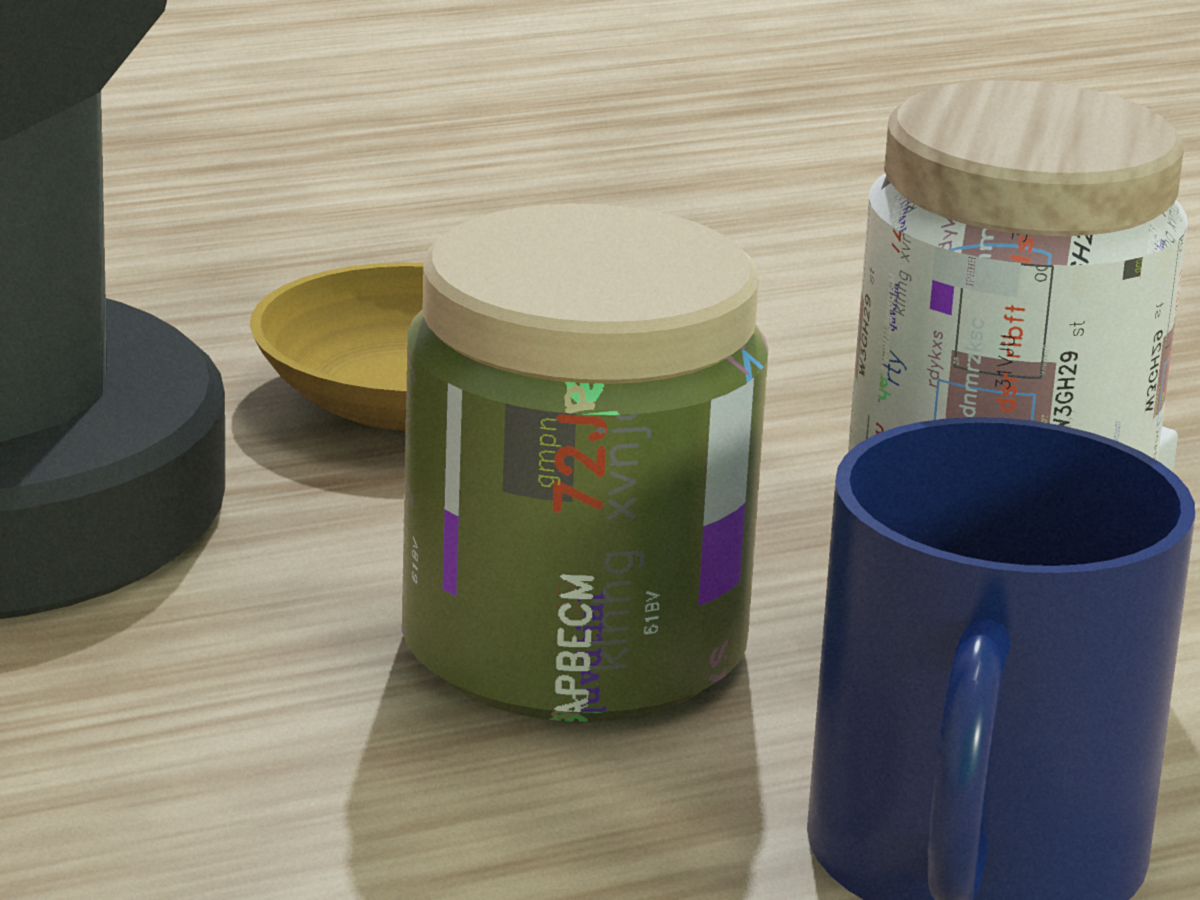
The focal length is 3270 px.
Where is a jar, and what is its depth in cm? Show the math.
Position in the image: (582, 460)
Edge pixels: (580, 721), (590, 204)
Size in pixels = √((590 − 580)² + (721 − 204)²) = 517 px
Physical size ≈ 12.3 cm
Distance from the camera = focal length × physical size / size in pixels = 3270 × 12.3 / 517 = 77.8 cm
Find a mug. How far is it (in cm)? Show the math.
Position in the image: (996, 662)
Edge pixels: (821, 649), (1173, 678)
Size in pixels = √((1173 − 821)² + (678 − 649)²) = 353 px
Physical size ≈ 7.4 cm
Distance from the camera = focal length × physical size / size in pixels = 3270 × 7.4 / 353 = 68.5 cm
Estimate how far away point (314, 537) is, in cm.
84.2
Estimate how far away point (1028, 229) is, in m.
0.726
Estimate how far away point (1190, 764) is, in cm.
75.5
